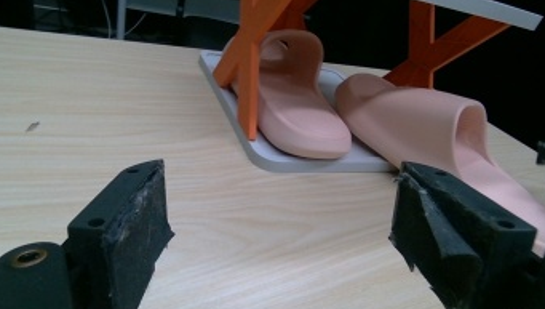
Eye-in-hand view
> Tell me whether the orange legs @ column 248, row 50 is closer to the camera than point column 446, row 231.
nope
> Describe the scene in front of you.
A pair of pink slip-on shoes is by a small rack with a pale base and crossed orange supports. One shoe sits on the base, and the other extends over its edge towards the right. The rack stands on a light wood-look surface, and the background is dark.
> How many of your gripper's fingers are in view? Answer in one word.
Two
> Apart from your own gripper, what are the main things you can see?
Pink slippers, a rack with orange supports, and a light wood-look surface.
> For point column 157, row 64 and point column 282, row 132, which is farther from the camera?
point column 157, row 64
